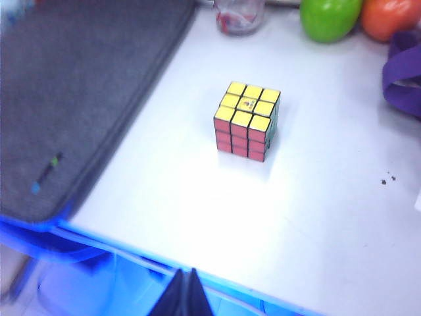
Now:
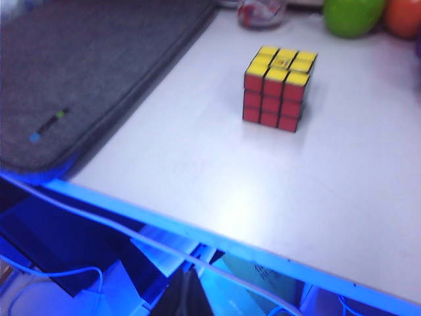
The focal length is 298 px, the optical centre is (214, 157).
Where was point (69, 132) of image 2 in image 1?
[64, 179]
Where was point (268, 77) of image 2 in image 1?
[234, 121]
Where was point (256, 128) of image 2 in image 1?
[230, 157]
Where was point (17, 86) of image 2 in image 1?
[13, 127]
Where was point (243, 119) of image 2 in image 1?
[218, 149]
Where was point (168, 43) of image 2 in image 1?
[148, 65]
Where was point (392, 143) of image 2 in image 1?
[349, 170]
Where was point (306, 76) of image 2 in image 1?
[268, 120]
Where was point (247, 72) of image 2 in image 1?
[215, 116]
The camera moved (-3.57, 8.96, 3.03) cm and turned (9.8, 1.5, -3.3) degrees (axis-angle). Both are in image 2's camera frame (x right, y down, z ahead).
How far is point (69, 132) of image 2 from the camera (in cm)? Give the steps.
Same point in image 1: (64, 179)
Lens distortion: small
With the camera's turn undone = (64, 179) rotated by (-9.8, -1.5, 3.3) degrees = (48, 223)
Disparity in y = 223 - 132 = 91 px
Pixels from centre = 223 - 157 = 66 px
Depth = (focal length * move down - pixels from centre * move ahead) / disparity = (298 * 8.96 - 66 * 3.03) / 91 = (2670.08 - 199.98) / 91 = 2470.1 / 91 = 27.1 cm
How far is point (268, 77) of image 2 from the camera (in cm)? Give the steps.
Same point in image 1: (234, 121)
Lens distortion: small
With the camera's turn undone = (234, 121) rotated by (-9.8, -1.5, 3.3) degrees = (227, 173)
Disparity in y = 173 - 77 = 96 px
Pixels from centre = 173 - 157 = 16 px
Depth = (focal length * move down - pixels from centre * move ahead) / disparity = (298 * 8.96 - 16 * 3.03) / 96 = (2670.08 - 48.48) / 96 = 2621.6 / 96 = 27.3 cm
